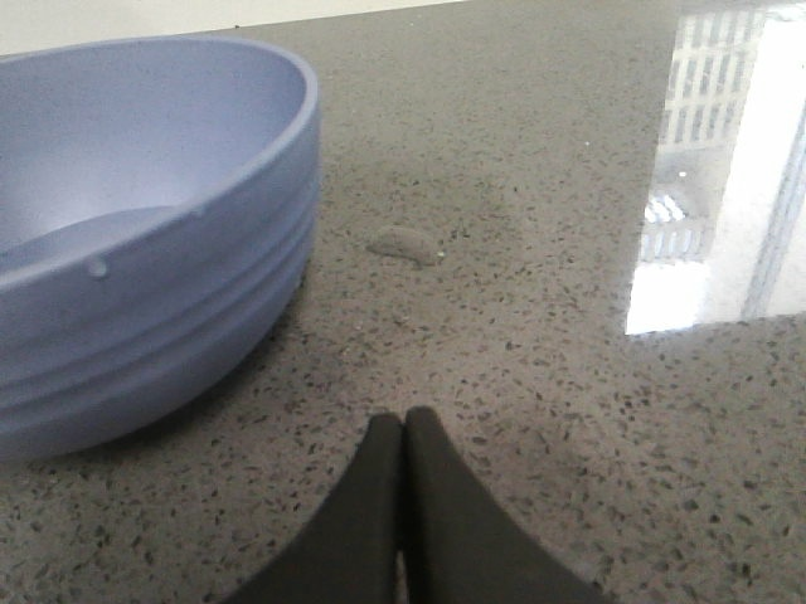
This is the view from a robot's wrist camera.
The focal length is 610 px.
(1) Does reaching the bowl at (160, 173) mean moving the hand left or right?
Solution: left
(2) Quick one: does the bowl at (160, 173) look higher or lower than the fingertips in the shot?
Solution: higher
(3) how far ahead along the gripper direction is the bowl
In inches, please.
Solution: 5.3 in
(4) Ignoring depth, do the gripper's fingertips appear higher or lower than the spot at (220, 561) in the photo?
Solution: higher
